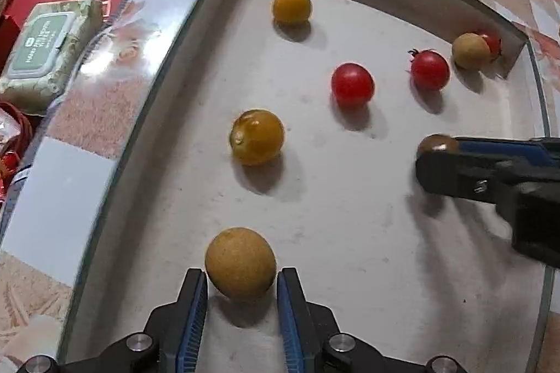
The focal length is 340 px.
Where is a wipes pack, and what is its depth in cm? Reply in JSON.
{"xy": [48, 51], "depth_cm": 31.1}
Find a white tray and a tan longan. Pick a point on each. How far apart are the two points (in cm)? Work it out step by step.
White tray: at (349, 256), depth ≈ 14.2 cm
Tan longan: at (241, 263), depth ≈ 11.3 cm
Difference across the image ≈ 4.8 cm
Depth difference = 14.2 − 11.3 = 2.9 cm
Distance = √(difference across the image² + depth difference²) = √(4.8² + 2.9²) = 5.6 cm
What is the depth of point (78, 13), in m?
0.329
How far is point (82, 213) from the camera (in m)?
0.145
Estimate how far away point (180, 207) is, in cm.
14.3
